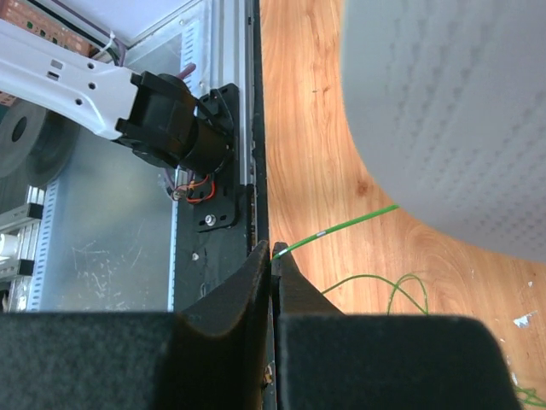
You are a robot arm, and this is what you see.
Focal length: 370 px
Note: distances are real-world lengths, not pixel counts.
The distance separating the point at (389, 200) and the point at (265, 103) is roughly 21.4 centimetres.
The distance separating the point at (235, 16) and the point at (99, 66) is roughly 28.3 centimetres.
Measured from the camera, the point at (235, 16) is 54.9 centimetres away.
In camera coordinates, the point at (265, 103) has a depth of 47.2 centimetres.
The image puts the point at (321, 78) at a depth of 42.9 centimetres.
